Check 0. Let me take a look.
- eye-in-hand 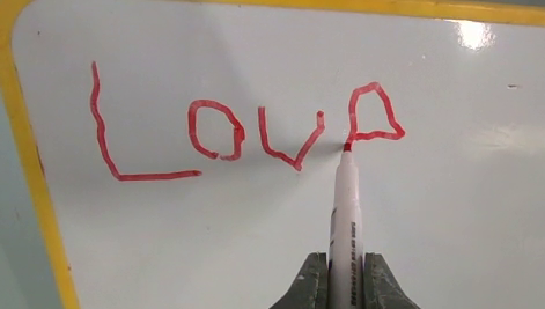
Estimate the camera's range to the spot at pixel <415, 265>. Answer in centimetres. roughly 21.3 cm
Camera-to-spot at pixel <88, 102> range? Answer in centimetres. roughly 18.0 cm
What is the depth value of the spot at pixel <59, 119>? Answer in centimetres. roughly 18.2 cm
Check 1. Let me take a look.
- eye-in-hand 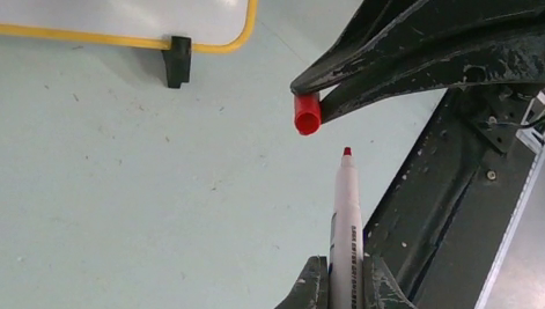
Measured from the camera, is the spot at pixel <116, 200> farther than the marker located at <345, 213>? yes
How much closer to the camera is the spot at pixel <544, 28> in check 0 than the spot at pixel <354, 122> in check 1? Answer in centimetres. 26.7 cm
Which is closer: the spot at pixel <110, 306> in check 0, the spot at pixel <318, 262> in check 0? the spot at pixel <318, 262> in check 0
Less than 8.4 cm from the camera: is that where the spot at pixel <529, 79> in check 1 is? no
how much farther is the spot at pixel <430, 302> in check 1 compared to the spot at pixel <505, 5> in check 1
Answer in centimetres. roughly 23.0 cm
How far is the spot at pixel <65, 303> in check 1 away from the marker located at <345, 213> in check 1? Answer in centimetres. roughly 22.6 cm
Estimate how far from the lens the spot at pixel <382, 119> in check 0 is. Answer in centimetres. roughly 18.2 cm
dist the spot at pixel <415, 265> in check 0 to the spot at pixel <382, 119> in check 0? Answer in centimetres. roughly 7.3 cm
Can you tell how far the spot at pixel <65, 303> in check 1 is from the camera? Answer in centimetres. roughly 31.3 cm
